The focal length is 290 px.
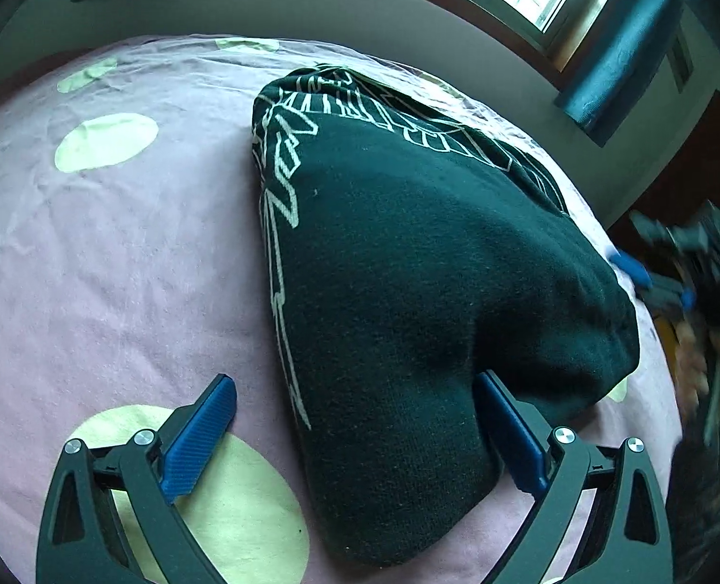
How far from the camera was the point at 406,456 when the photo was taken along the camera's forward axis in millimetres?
73

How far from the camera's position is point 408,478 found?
71 mm

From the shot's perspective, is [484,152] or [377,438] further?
[484,152]

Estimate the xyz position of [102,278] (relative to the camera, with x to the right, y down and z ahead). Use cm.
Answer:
(-12.7, -0.7, 10.3)

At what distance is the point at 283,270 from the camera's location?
94 mm

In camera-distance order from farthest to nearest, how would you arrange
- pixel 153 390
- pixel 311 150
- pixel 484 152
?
pixel 484 152 → pixel 311 150 → pixel 153 390

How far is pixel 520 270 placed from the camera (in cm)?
10.7

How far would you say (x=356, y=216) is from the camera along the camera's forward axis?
9.5 cm

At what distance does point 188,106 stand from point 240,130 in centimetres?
6.8

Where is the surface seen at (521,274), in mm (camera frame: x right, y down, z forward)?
(66, -7, 107)

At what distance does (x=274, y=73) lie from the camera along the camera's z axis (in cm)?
27.7

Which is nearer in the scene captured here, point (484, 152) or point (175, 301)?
point (175, 301)

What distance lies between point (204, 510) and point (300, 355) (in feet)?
0.24

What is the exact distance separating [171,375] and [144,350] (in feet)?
0.06

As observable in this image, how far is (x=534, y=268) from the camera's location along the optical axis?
11.1 centimetres

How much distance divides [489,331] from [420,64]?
0.77m

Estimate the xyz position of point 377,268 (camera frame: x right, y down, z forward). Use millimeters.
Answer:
(5, -7, 89)

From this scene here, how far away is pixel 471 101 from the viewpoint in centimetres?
48.5

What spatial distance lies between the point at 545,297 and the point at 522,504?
10.5 centimetres

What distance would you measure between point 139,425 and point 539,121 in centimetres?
120.8

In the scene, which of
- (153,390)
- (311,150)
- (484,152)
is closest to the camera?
(153,390)

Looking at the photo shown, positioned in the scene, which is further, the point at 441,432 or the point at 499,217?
the point at 499,217

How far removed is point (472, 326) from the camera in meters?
0.10
